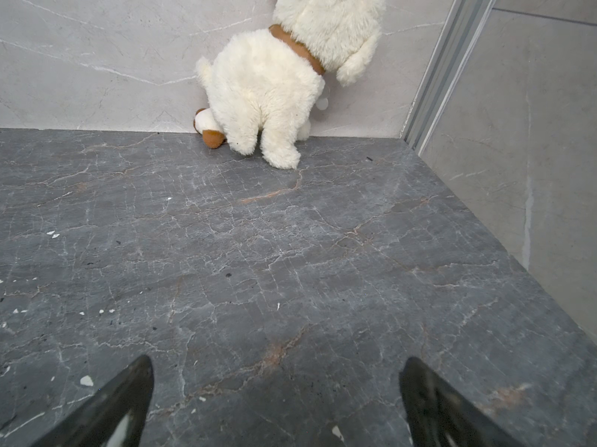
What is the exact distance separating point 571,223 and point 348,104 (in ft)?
1.016

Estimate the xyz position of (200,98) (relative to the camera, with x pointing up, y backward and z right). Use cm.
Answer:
(18.6, -39.1, -15.8)

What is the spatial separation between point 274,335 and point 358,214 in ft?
0.557

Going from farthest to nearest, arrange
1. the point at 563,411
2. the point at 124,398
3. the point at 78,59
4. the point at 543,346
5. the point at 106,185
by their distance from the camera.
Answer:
1. the point at 78,59
2. the point at 106,185
3. the point at 543,346
4. the point at 563,411
5. the point at 124,398

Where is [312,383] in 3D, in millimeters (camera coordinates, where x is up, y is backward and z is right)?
(-101, -171, 8)

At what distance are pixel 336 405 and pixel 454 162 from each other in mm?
415

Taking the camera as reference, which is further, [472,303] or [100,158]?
[100,158]

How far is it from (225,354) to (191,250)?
0.099 m

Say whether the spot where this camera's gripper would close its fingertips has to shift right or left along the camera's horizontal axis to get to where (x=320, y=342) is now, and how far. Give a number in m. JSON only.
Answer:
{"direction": "right", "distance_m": 0.022}

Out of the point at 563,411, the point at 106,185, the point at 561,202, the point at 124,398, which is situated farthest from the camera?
the point at 561,202

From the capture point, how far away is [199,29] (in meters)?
0.336

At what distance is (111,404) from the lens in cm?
6.0

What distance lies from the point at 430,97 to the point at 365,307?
38.6 cm

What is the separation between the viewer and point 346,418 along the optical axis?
6.32 inches

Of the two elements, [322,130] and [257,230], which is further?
[322,130]

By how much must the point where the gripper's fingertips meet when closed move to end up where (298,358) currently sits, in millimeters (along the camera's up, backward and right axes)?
(-40, -86, 5)

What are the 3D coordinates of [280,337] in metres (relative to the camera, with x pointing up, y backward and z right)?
(-0.081, -0.189, -0.015)

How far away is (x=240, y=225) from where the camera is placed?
0.263 meters

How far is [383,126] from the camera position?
45.8cm

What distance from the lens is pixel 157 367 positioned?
0.528 ft

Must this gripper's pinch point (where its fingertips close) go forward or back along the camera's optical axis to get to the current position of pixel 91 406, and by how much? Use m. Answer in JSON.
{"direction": "back", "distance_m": 0.035}

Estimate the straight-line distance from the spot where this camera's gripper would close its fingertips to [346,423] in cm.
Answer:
9.9

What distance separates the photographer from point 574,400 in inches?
7.59

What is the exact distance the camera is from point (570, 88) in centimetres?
29.5

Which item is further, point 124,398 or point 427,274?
point 427,274

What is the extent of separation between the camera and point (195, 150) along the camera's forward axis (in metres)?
0.353

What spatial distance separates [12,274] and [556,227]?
21.35 inches
